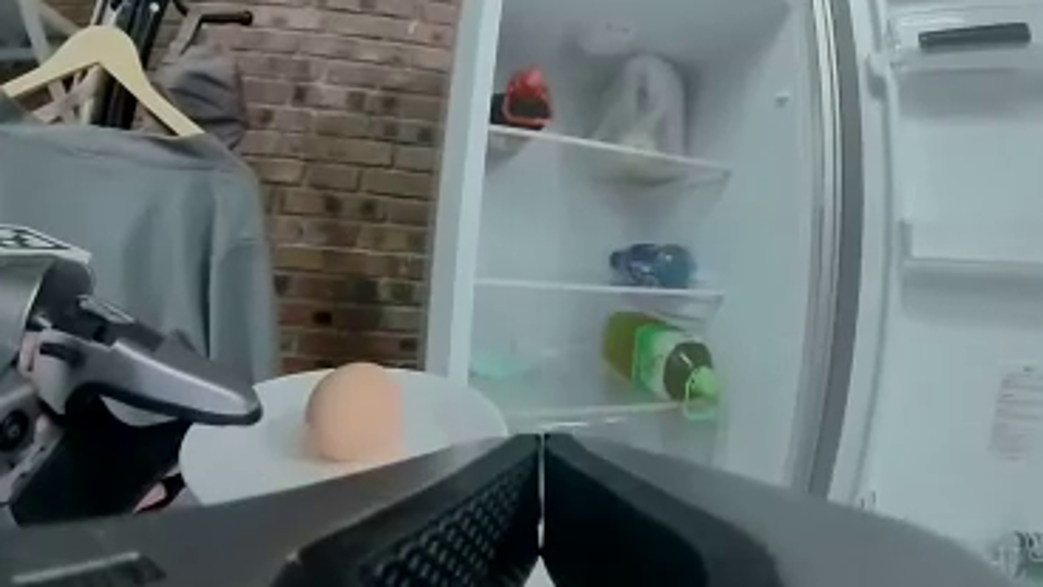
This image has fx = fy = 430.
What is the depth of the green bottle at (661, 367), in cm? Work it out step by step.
Physical size ≈ 10.4 cm
Endpoints: (649, 389), (682, 329)
Size in the image = √((682 - 649)² + (389 - 329)²) = 68 px
Depth = focal length × physical size / size in the image = 430 × 10.4 / 68 = 65.8 cm
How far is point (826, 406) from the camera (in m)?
0.445
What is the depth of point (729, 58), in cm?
64.5
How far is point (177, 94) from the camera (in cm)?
40.3
